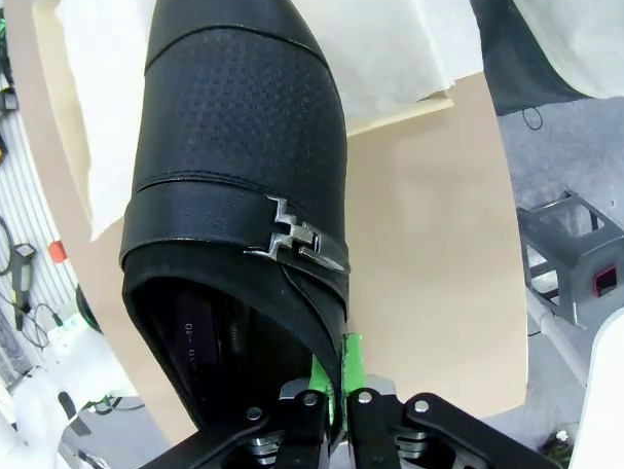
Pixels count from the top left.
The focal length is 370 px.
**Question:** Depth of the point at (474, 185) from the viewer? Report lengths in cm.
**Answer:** 36.8

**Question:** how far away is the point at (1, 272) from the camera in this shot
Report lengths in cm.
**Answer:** 67.9

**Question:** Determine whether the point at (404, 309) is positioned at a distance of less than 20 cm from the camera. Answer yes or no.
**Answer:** No

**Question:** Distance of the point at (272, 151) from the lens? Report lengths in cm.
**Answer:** 12.2

